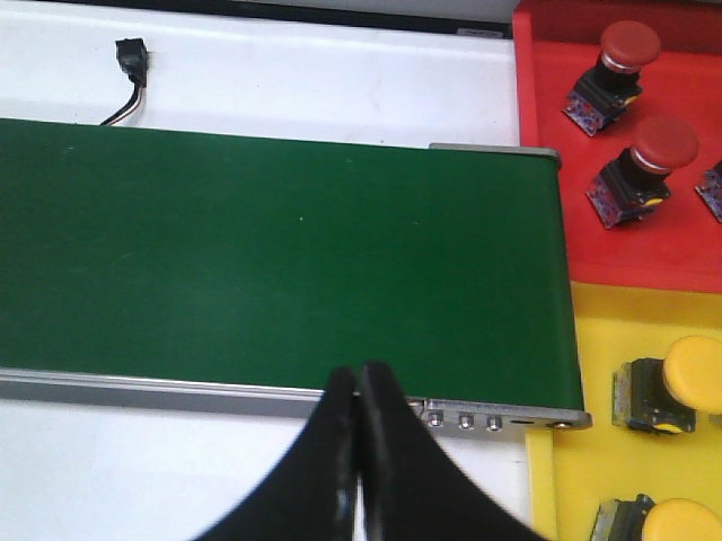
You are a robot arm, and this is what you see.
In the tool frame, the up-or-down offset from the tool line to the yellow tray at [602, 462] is 15 centimetres down.
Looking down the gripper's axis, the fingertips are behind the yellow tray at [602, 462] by 16 centimetres.
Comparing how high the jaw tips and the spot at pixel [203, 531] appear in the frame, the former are higher.
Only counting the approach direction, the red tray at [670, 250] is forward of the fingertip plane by 26 centimetres.
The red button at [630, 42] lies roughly 35 centimetres from the fingertips.
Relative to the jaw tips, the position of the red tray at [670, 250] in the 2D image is higher.
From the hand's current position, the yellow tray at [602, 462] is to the right.
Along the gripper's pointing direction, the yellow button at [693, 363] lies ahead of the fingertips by 14 centimetres.
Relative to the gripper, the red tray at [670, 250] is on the right.
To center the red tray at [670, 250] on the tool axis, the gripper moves 21 centimetres right and 6 centimetres down.
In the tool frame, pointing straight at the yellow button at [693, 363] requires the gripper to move down.
